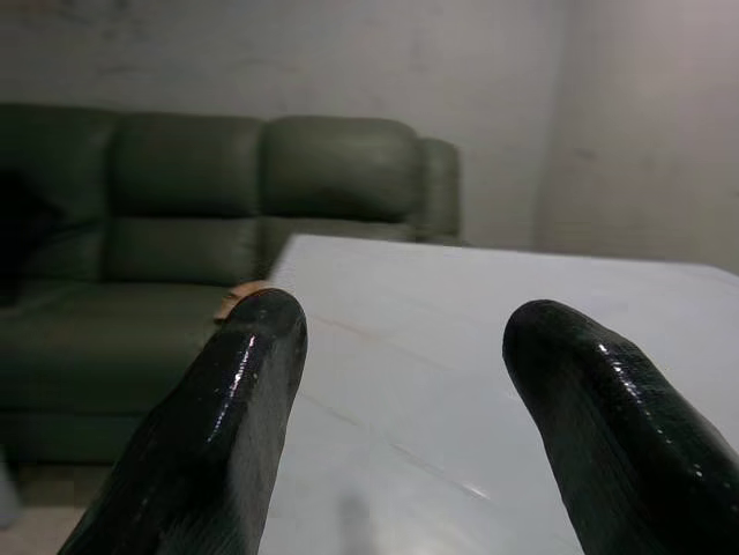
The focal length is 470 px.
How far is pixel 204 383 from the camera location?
6.7cm

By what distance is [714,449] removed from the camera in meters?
0.058

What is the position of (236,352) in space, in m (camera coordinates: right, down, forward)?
(-0.021, 0.012, 0.073)

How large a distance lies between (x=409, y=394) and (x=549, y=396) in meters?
0.309

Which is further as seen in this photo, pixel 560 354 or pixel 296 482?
pixel 296 482

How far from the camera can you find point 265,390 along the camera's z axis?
72 millimetres

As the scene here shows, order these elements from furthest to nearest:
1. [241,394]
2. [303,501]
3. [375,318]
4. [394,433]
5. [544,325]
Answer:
[375,318] > [394,433] > [303,501] > [544,325] > [241,394]

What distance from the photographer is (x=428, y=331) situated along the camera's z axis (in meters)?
0.506

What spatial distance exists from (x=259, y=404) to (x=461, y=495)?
251 mm

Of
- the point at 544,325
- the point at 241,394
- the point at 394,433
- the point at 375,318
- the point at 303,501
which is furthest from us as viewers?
the point at 375,318

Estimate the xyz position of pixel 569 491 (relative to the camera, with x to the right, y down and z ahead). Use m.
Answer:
(0.032, 0.036, 0.078)

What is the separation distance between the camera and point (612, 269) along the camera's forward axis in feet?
2.835

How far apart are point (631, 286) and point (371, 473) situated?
0.682m

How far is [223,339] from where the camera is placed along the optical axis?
0.078 metres

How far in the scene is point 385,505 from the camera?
271 millimetres

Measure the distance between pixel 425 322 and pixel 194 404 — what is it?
0.475 meters

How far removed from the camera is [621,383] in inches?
2.67

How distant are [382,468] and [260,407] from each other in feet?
0.828

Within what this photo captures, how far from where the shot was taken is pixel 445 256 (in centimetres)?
86.9

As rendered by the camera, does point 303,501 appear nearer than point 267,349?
No

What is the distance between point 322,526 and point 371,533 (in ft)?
0.086

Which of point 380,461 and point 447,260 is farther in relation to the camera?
point 447,260

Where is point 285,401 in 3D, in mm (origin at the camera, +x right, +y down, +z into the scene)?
(-17, 23, 88)
